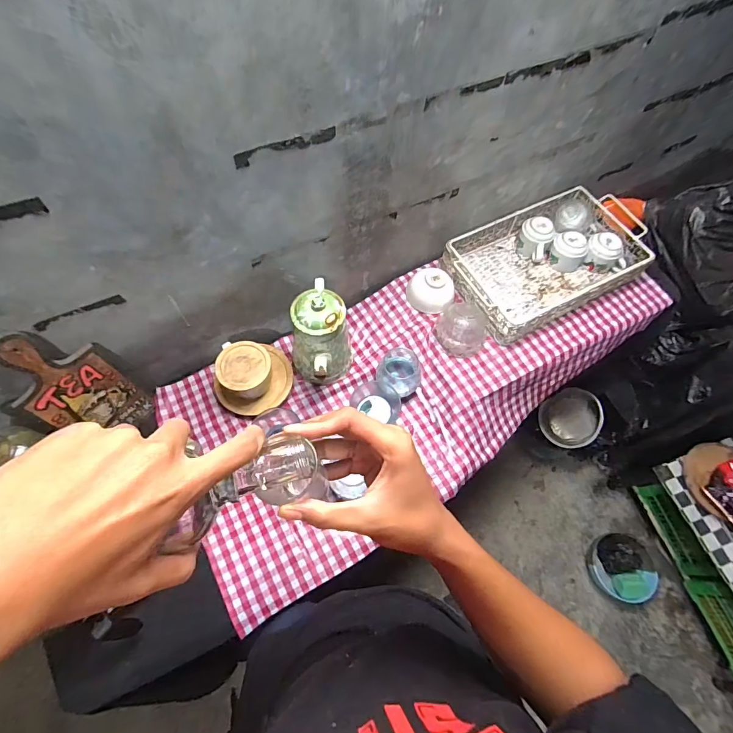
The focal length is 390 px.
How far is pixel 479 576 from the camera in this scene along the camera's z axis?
0.984 feet

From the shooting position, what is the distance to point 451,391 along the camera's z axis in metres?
0.83

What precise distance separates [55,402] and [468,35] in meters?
0.84

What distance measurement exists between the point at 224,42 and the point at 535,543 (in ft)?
5.24

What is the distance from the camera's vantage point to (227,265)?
67.1 centimetres

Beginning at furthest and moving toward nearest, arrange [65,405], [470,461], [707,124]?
[707,124] → [470,461] → [65,405]

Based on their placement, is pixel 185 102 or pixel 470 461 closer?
pixel 185 102

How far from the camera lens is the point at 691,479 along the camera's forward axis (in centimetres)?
110.7

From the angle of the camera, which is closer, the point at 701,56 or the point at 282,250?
the point at 282,250

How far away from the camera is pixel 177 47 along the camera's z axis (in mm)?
396

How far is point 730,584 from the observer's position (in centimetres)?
104.6

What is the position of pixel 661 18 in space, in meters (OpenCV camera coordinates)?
(0.506, -0.596, 0.675)

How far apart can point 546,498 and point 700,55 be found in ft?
4.36

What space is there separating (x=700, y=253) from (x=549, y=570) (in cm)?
109.9

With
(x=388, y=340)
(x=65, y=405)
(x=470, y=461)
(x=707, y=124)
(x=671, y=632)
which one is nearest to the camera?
(x=65, y=405)

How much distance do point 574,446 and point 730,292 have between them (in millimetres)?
646

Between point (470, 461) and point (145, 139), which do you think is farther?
point (470, 461)

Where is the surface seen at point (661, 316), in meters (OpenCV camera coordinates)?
(0.770, -0.131, 1.027)

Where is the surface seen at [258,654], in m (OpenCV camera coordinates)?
(-0.147, 0.393, 0.537)

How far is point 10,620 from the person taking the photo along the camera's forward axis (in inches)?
5.61

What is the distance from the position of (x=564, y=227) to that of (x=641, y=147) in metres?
0.35

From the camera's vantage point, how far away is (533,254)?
0.97 m

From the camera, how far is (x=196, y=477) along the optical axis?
8.15 inches
